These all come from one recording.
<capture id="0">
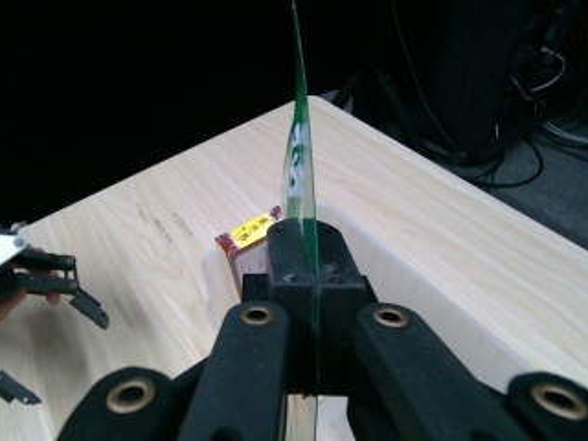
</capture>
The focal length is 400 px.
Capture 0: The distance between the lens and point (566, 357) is 35.7 cm.
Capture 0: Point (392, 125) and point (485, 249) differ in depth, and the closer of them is point (485, 249).
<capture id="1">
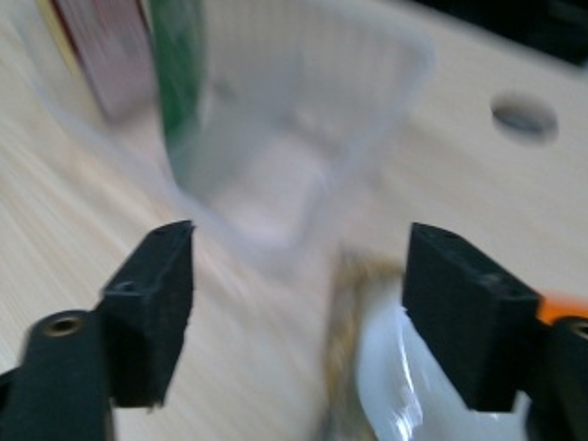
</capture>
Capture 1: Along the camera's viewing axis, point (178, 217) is 26.4 cm out.
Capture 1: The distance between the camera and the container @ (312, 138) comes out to 31.1 cm.
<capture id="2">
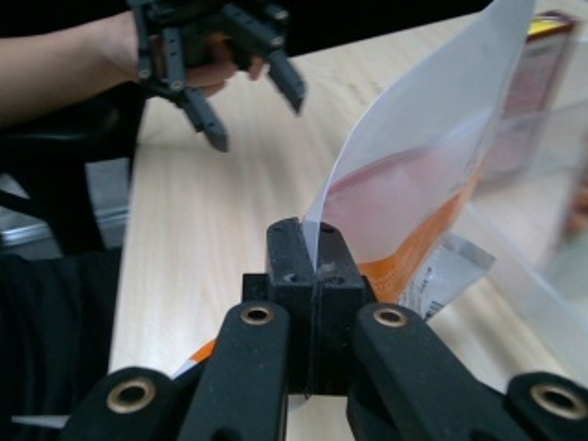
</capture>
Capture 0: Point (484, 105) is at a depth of 138.5 cm.
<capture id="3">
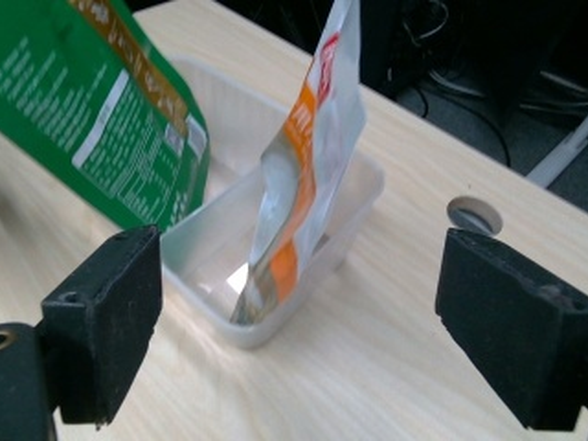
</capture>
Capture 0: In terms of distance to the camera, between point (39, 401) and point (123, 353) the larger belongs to point (123, 353).
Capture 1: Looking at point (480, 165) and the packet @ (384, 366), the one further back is point (480, 165).
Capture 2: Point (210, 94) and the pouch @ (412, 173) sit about 24.3 cm from each other.
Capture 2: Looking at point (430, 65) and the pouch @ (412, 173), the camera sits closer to point (430, 65).
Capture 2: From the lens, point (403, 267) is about 17.0 cm away.
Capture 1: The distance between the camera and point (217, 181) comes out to 28.3 cm.
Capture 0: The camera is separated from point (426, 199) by 50.0 cm.
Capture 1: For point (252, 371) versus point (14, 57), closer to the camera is point (252, 371).
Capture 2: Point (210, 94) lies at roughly 33.7 cm from the camera.
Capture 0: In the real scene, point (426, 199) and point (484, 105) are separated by 106.5 cm, point to point.
